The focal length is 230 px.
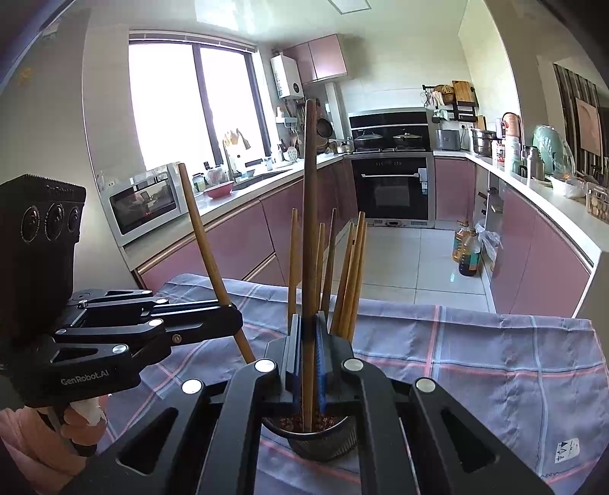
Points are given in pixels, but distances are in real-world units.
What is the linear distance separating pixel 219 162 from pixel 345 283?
189.3 cm

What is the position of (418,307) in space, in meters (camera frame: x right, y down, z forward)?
(0.167, 0.065, 0.317)

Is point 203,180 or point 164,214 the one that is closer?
point 164,214

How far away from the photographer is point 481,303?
1169 millimetres

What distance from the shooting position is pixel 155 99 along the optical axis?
3.434ft

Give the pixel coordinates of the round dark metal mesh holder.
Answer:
[324, 444]

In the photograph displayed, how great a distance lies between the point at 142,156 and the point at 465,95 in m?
2.968

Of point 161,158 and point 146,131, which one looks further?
point 161,158

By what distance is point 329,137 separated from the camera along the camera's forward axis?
2541mm

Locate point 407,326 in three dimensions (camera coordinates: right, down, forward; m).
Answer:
(0.140, 0.087, 0.296)

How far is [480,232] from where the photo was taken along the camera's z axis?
129.5cm

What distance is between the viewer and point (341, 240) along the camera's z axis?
2262 mm

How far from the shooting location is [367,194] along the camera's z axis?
2280mm

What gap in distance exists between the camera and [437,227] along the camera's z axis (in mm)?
2100

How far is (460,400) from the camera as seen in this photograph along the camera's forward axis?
0.596 feet

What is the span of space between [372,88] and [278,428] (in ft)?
9.784

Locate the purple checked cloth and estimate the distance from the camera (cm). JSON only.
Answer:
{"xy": [475, 361], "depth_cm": 21.4}

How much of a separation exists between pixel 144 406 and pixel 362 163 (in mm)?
2384
